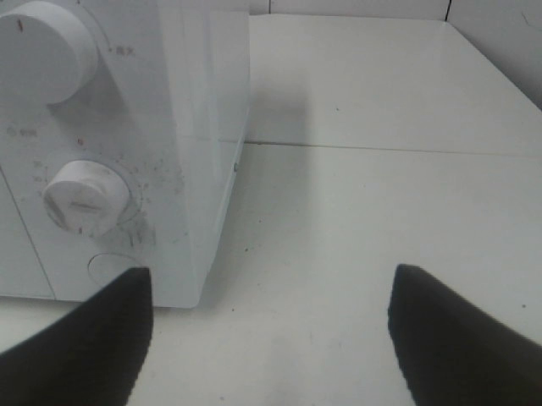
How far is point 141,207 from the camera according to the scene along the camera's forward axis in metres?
0.225

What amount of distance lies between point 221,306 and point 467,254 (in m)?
0.202

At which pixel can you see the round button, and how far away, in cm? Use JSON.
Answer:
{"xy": [114, 266], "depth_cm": 25.3}

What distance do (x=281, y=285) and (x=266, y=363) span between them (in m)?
0.064

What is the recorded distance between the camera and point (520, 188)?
1.410 ft

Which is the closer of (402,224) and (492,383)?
(492,383)

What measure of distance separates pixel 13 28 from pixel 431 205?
1.159 feet

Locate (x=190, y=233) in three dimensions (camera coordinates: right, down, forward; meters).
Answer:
(-0.045, 0.026, 0.238)

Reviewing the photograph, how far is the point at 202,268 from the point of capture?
0.899 ft

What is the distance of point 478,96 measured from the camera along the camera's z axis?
62.2 centimetres

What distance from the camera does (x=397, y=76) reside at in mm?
677

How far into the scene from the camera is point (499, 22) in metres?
0.737

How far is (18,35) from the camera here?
0.159 metres

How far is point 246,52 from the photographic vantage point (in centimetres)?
43.7

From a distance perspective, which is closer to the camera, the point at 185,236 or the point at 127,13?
the point at 127,13

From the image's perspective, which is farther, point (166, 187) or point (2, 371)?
point (166, 187)

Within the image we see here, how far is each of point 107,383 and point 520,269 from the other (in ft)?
1.102

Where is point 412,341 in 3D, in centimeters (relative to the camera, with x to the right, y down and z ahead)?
(3.5, 3.8, 10.5)
